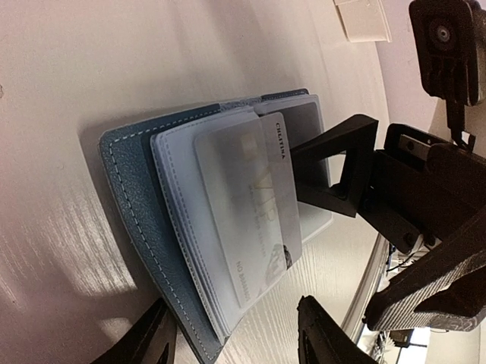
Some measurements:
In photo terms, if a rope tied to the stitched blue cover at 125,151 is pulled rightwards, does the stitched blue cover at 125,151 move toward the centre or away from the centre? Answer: toward the centre
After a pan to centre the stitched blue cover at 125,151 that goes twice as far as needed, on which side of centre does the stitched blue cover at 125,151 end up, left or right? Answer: right
